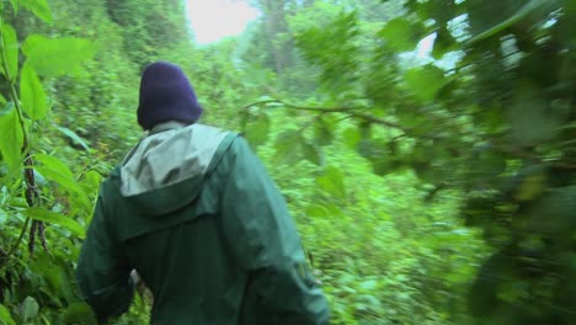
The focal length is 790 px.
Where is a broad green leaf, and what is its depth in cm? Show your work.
Location: (57, 54)
Opposite edges: (22, 51), (92, 56)
Apparent size = √((92 − 22)² + (56 − 51)²) = 70 px
Actual size ≈ 18.8 cm
Depth = focal length × actual size ÷ apparent size = 790 × 18.8 ÷ 70 = 212.2 cm
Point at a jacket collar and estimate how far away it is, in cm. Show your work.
Location: (168, 127)
Opposite edges: (148, 132), (187, 123)
Apparent size = √((187 − 148)² + (132 − 123)²) = 40 px
Actual size ≈ 13.2 cm
Depth = focal length × actual size ÷ apparent size = 790 × 13.2 ÷ 40 = 260.7 cm
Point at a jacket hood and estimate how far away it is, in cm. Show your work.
Location: (169, 166)
Opposite edges: (127, 200), (217, 128)
Apparent size = √((217 − 127)² + (200 − 128)²) = 115 px
Actual size ≈ 34.7 cm
Depth = focal length × actual size ÷ apparent size = 790 × 34.7 ÷ 115 = 238.4 cm
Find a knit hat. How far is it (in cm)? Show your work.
Location: (166, 96)
Opposite edges: (150, 64), (181, 121)
Apparent size = √((181 − 150)² + (121 − 64)²) = 65 px
Actual size ≈ 21.3 cm
Depth = focal length × actual size ÷ apparent size = 790 × 21.3 ÷ 65 = 258.9 cm
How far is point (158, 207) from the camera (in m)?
2.38
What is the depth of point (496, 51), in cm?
144.7
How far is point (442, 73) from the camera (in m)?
1.61
